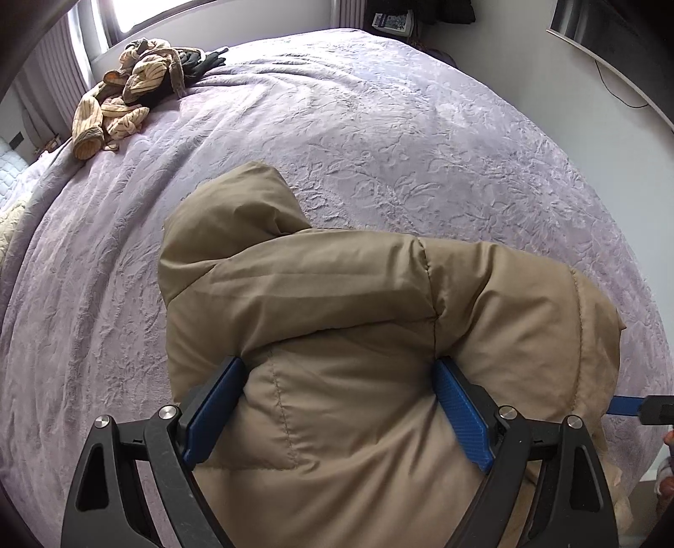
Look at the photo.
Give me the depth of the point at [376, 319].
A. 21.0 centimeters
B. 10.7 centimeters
B
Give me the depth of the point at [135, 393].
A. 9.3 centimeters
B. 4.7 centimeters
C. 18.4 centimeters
C
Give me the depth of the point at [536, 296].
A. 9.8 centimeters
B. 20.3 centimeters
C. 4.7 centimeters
A
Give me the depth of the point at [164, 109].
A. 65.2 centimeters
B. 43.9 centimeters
B
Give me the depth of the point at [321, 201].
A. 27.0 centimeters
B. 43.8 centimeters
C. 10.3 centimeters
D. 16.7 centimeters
A
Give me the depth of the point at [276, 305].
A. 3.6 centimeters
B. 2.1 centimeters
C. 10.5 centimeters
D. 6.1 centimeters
C
